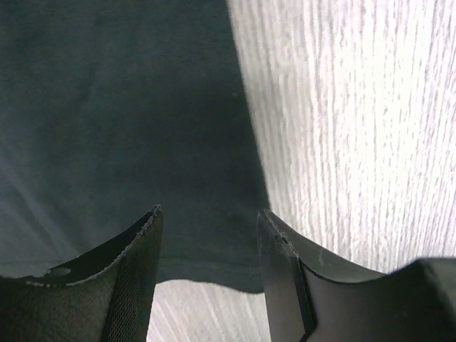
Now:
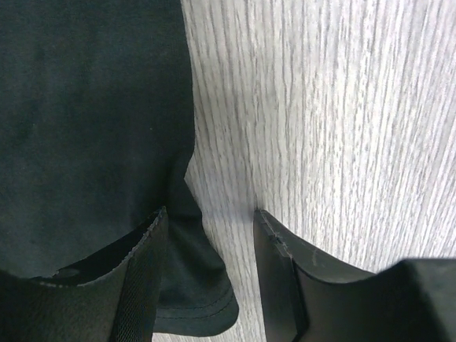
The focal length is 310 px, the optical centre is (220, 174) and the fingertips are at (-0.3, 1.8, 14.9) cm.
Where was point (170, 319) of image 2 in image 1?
[216, 271]
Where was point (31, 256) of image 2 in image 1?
[89, 212]
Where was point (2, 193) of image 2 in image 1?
[67, 150]
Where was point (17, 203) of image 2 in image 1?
[79, 159]
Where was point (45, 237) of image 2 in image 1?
[102, 193]
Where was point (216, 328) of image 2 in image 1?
[256, 287]
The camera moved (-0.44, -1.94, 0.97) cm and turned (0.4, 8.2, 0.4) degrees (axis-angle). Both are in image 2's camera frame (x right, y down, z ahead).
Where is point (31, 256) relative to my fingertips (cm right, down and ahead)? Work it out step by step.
In image 1: (89, 212)
Lens distortion: small
Corrected for the turn = (89, 212) rotated by (-0.4, -8.2, -0.4) degrees = (33, 218)
Disparity in y = 218 - 256 = -38 px
Pixels from centre = 218 - 174 = 44 px
Depth = (focal length * move down - pixels from centre * move ahead) / disparity = (310 * (-1.94) - 44 * 0.97) / (-38) = (-601.4 - 42.68) / (-38) = -644.08 / (-38) = 16.9 cm
Right of the camera ~ -10.5 cm
Down from the camera ~ 4.5 cm
From the fingertips = (right, down, depth) - fingertips = (-10.5, 4.5, 16.9) - (-0.3, 1.8, 14.9) = (-10.2, 2.7, 2.0) cm
Would closing now pinch that exact spot? no
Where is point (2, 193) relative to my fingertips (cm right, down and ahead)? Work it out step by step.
In image 1: (67, 150)
Lens distortion: small
Corrected for the turn = (67, 150) rotated by (-0.4, -8.2, -0.4) degrees = (7, 151)
Disparity in y = 151 - 193 = -42 px
Pixels from centre = 151 - 174 = -23 px
Depth = (focal length * move down - pixels from centre * move ahead) / disparity = (310 * (-1.94) - (-23) * 0.97) / (-42) = (-601.4 - (-22.31)) / (-42) = -579.09 / (-42) = 13.8 cm
Right of the camera = (x - centre x) * depth / focal length = (2 - 220) * 13.8 / 310 = -9.7 cm
Down from the camera = (y - centre y) * depth / focal length = (193 - 174) * 13.8 / 310 = 0.8 cm
From the fingertips = (right, down, depth) - fingertips = (-9.7, 0.8, 13.8) - (-0.3, 1.8, 14.9) = (-9.4, -1.0, -1.1) cm
Would closing now pinch that exact spot? no
